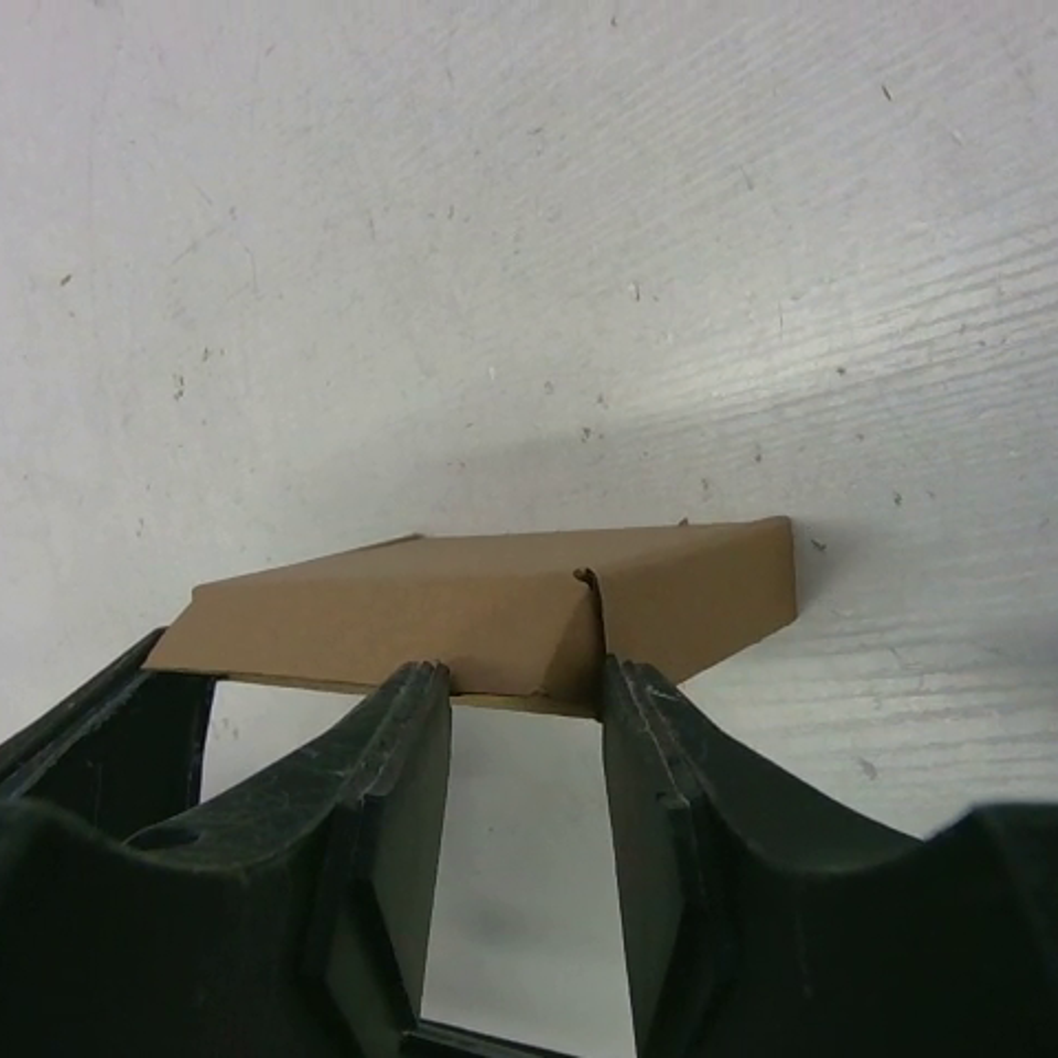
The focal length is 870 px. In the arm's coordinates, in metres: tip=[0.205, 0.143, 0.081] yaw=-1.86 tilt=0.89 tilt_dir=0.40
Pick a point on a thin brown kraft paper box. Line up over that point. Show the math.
Thin brown kraft paper box: at (523, 616)
Spot straight below the gripper: (514, 635)
Offset right in the picture: about 0.003 m
Offset up in the picture: about 0.005 m
Picture right, in the arm's axes = (cos(yaw), sin(yaw)) = (cos(-1.86), sin(-1.86)) = (-0.285, -0.958)
Picture up, in the arm's axes = (-sin(yaw), cos(yaw)) = (0.958, -0.285)
Move = offset right * picture right + offset up * picture up = 0.003 * (-0.285, -0.958) + 0.005 * (0.958, -0.285) = (0.004, -0.004) m
New position = tip + move = (0.205, 0.143) + (0.004, -0.004) = (0.209, 0.139) m
Length of the move = sqrt(0.004^2 + (-0.004)^2) = 0.006 m
Lined up before moving (within 0.02 m)? 0.006 < 0.02, so yes
